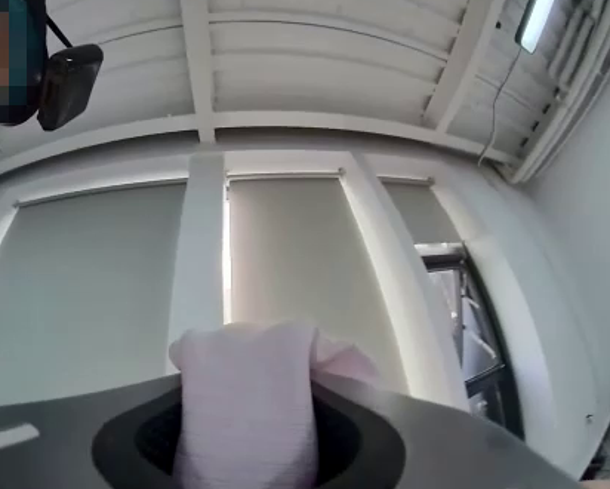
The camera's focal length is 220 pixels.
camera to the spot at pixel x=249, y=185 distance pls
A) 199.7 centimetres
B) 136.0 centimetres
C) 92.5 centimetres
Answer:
B) 136.0 centimetres
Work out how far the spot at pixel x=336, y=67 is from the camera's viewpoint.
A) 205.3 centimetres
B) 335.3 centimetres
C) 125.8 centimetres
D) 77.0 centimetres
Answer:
C) 125.8 centimetres
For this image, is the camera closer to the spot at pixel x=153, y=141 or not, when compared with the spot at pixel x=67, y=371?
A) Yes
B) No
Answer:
B) No
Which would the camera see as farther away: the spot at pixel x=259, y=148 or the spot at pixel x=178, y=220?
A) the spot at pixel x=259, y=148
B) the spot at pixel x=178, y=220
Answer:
A) the spot at pixel x=259, y=148
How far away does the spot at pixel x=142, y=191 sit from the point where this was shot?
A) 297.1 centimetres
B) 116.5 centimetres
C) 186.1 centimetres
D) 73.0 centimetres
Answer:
B) 116.5 centimetres
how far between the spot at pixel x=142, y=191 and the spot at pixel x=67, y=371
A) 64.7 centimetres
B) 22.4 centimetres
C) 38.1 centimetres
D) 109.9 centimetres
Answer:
D) 109.9 centimetres
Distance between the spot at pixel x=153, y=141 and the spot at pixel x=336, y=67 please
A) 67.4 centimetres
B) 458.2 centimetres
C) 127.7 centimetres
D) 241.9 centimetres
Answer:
C) 127.7 centimetres
